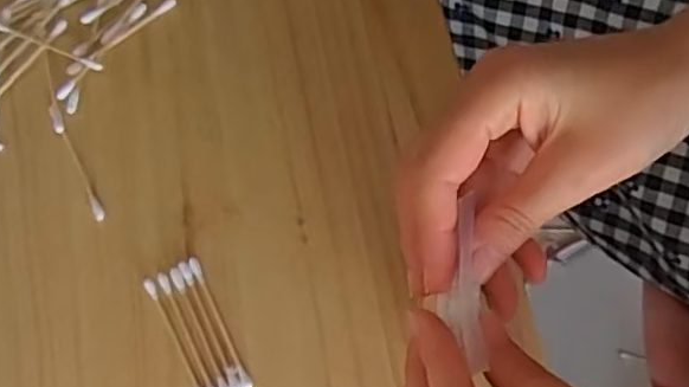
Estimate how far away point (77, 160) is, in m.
0.362
